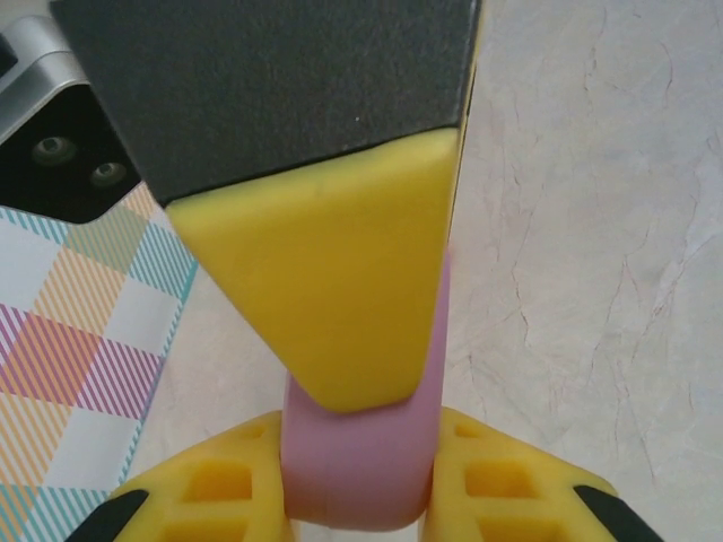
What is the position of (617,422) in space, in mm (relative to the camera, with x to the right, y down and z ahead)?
(177, 101, 296)

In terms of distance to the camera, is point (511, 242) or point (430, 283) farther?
point (511, 242)

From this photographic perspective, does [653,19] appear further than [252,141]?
Yes

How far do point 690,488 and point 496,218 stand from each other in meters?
0.246

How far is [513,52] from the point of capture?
499 mm

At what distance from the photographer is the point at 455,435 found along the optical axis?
75 millimetres

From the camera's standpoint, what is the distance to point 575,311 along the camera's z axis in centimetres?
34.2

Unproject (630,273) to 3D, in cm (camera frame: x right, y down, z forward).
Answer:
(20.8, 0.1, 33.2)

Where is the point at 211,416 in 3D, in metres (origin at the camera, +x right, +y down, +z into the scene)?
(-0.165, 0.165, 0.508)

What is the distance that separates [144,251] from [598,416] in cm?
58.5

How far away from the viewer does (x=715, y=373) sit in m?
0.279

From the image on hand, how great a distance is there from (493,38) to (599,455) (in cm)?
46.6

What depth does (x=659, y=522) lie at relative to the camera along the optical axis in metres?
0.263

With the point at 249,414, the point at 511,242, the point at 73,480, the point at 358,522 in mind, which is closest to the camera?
the point at 358,522

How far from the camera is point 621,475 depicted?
0.282 m

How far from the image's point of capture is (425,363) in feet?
0.211

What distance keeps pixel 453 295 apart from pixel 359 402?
0.351 metres

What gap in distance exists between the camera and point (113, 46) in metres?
0.043

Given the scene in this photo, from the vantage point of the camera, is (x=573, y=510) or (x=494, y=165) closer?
(x=573, y=510)

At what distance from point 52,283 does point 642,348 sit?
0.608 m

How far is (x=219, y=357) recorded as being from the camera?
0.545 m

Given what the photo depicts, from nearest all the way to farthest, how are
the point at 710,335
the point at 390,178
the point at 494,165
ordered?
the point at 390,178 < the point at 710,335 < the point at 494,165

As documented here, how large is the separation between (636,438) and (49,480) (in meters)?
0.589
